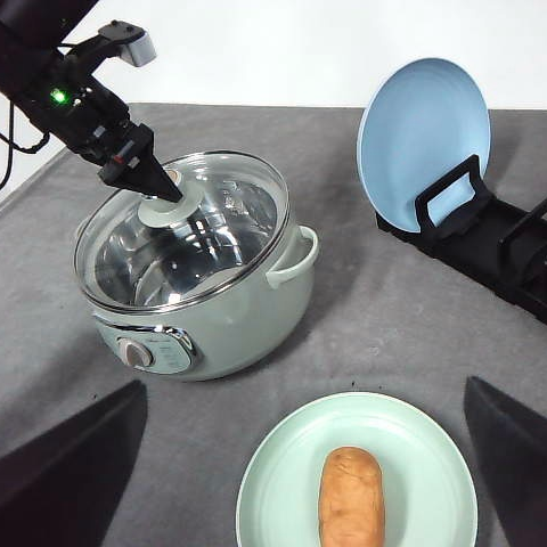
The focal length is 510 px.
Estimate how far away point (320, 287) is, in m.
0.64
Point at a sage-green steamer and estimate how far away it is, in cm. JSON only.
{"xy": [238, 332], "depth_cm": 50.9}
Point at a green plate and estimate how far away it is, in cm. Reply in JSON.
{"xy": [272, 489], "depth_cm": 46.7}
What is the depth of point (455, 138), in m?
0.64
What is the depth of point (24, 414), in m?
0.60
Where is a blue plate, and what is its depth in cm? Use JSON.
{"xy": [421, 124], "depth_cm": 62.2}
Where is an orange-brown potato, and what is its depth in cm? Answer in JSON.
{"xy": [350, 497], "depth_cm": 40.5}
